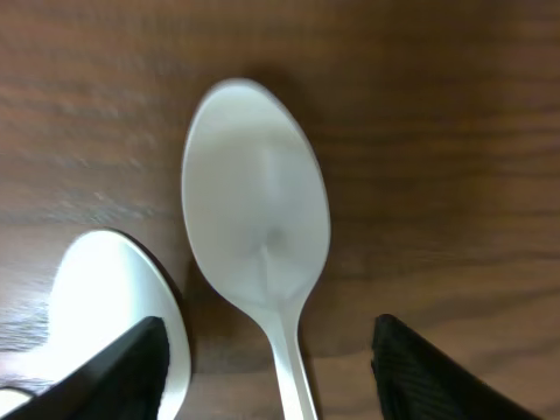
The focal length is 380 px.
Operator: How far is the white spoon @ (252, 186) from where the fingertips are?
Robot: 0.04 meters
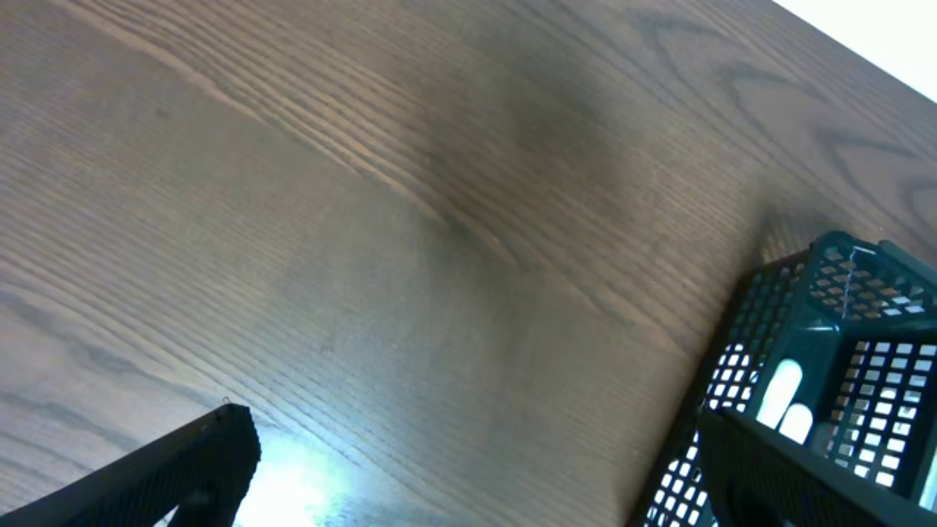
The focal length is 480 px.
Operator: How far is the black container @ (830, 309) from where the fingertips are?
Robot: 0.41 meters
